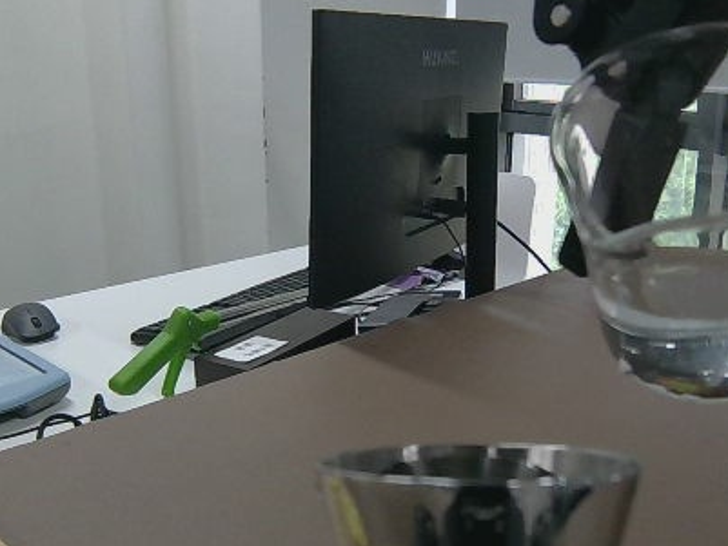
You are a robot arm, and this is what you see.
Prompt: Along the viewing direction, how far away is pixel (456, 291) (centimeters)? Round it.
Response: Close to 135 centimeters.

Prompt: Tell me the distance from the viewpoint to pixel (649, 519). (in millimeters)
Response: Its depth is about 577 millimeters.

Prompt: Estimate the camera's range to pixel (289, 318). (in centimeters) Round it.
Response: Close to 112 centimeters.

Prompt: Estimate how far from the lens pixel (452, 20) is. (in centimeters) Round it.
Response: I'd estimate 113 centimeters.

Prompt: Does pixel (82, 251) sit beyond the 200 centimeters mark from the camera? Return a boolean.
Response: True

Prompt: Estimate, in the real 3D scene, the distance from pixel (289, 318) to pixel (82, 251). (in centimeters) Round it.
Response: I get 191 centimeters.

